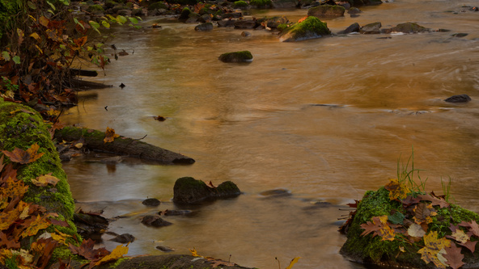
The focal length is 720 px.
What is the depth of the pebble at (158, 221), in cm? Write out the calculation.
Edge pixels: (141, 218), (171, 223)
Real size ≈ 23.5 cm
Size in pixels = √((171 - 141)² + (223 - 218)²) = 30 px
Depth = focal length × real size / size in pixels = 720 × 23.5 / 30 = 564.0 cm
